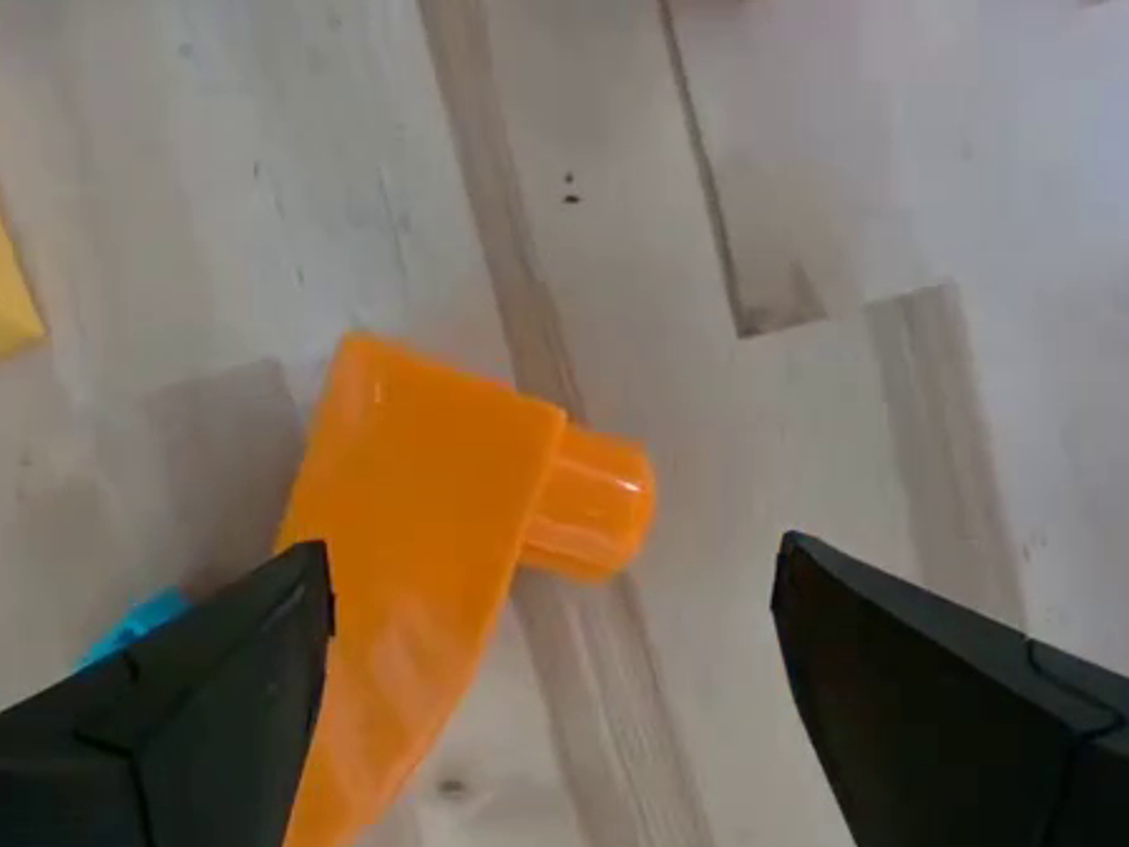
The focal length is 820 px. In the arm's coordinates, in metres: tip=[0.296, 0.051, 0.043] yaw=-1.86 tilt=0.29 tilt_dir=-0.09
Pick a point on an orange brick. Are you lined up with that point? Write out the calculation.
Orange brick: at (433, 566)
Where the gripper would land: (563, 542)
Error right in the image ≈ -0.021 m
Error up in the image ≈ -0.003 m
Image right, in the arm's axes = (cos(yaw), sin(yaw)) = (cos(-1.86), sin(-1.86)) = (-0.285, -0.958)
Image up, in the arm's axes = (-sin(yaw), cos(yaw)) = (0.958, -0.285)
Move = error right · image right + error up · image up = -0.021 · (-0.285, -0.958) + (-0.003) · (0.958, -0.285) = (0.003, 0.021) m
Goal = tip + move = (0.296, 0.051) + (0.003, 0.021) = (0.299, 0.072) m
Distance to move = √(0.003² + 0.021²) = 0.021 m
Lined up (within 0.02 m)? 0.021 ≥ 0.02, so no
